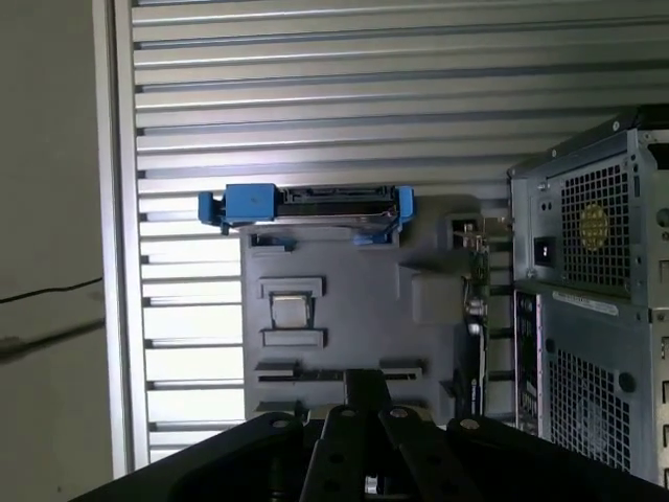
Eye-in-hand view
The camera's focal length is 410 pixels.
[request] hey which is further back, point (530, 141) or the pale floor at (52, 157)
[reply] the pale floor at (52, 157)
[request] Need to know if point (267, 52) is further from the camera than point (20, 418). Return a boolean.
[reply] false
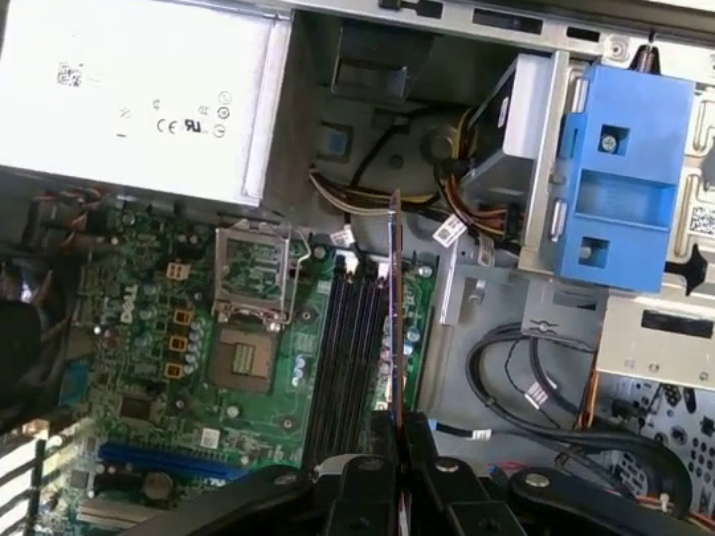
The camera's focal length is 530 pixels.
[request] hey which is further back, the power supply at (122, 89) or point (299, 377)
[reply] point (299, 377)
[request] Need to know if point (548, 331) is further from the camera than point (84, 322). Return a boolean.
[reply] false
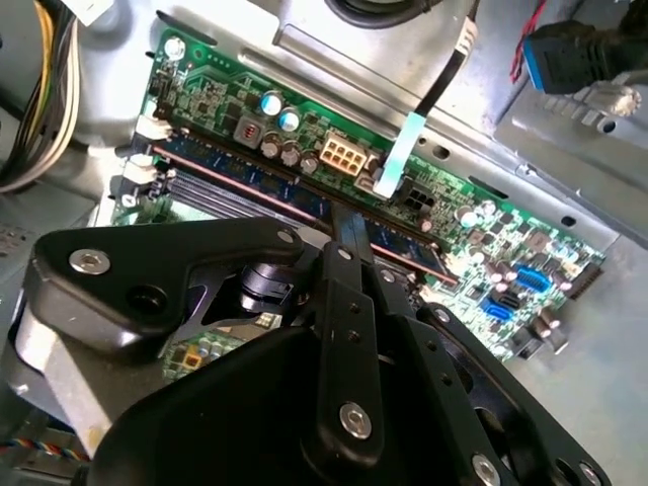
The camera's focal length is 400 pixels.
[request] hey which is further back, point (42, 81) or point (464, 310)
[reply] point (464, 310)
[request] Need to know if point (93, 260) is further from the camera than the ram at (254, 181). Return a boolean.
[reply] false
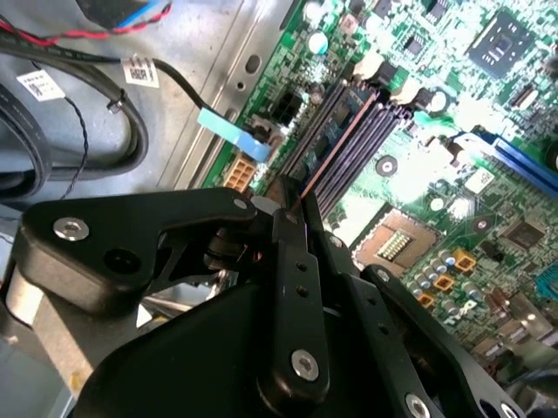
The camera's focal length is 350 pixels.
[request] hey which is further back, the ram at (338, 138) or point (324, 263)
[reply] the ram at (338, 138)
[request] Need to know if point (228, 146) is further from the camera than point (200, 212). Return a boolean.
[reply] true
